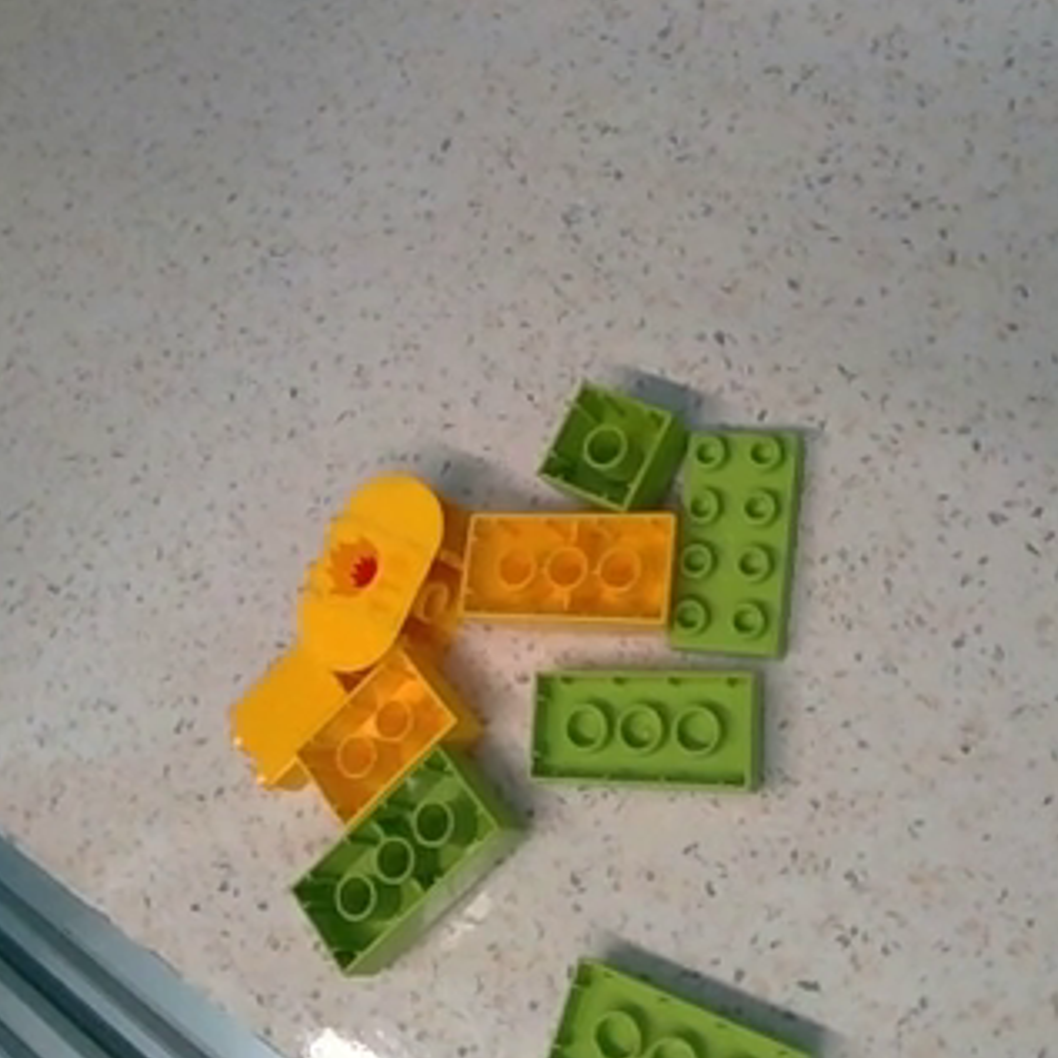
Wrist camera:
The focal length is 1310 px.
Operator: Given a 0.7 inches finger opening, is the light green lego at (438, 829) too wide? (yes/no)
Robot: Yes
Operator: Please say whether the light green lego at (438, 829) appears left or right of the green brick at (659, 1056) in the photo.
Robot: Left
Operator: In the camera image, is the green brick at (659, 1056) up or down from the light green lego at (438, 829)?
Robot: Down
